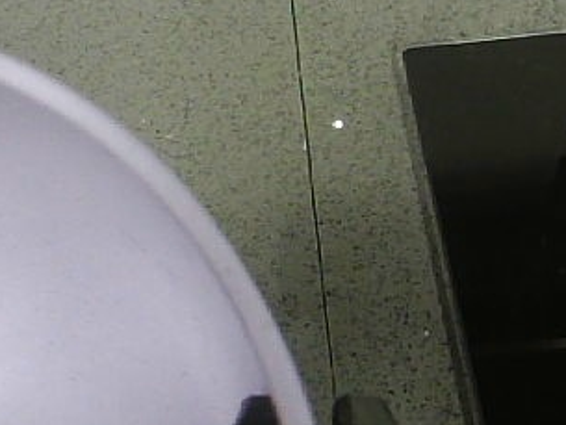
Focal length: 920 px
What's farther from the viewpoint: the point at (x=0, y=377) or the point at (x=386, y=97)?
The point at (x=386, y=97).
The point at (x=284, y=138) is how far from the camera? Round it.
About 0.51m.
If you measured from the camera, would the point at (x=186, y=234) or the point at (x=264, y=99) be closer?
The point at (x=186, y=234).
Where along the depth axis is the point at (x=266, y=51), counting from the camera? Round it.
About 0.55m.
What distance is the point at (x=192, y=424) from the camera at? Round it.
About 0.15m.
